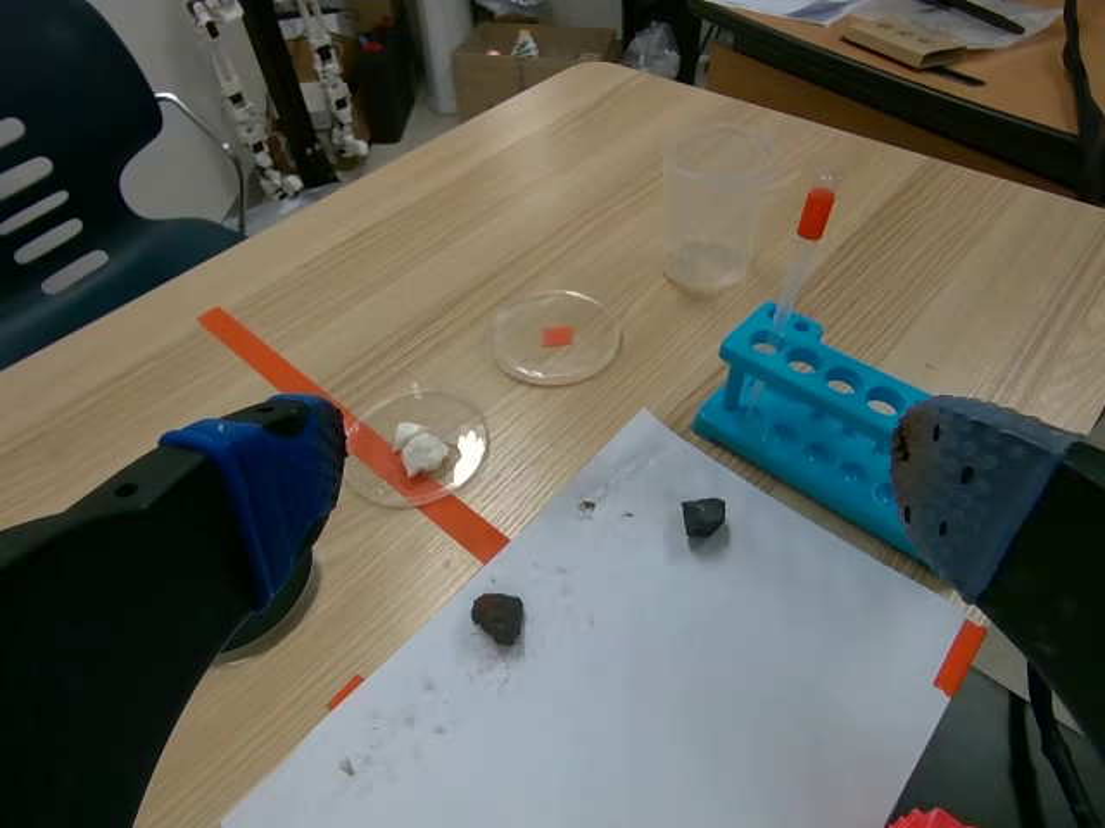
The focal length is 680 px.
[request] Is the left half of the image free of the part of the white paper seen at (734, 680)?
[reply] yes
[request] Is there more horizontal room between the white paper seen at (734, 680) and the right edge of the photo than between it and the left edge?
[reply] no
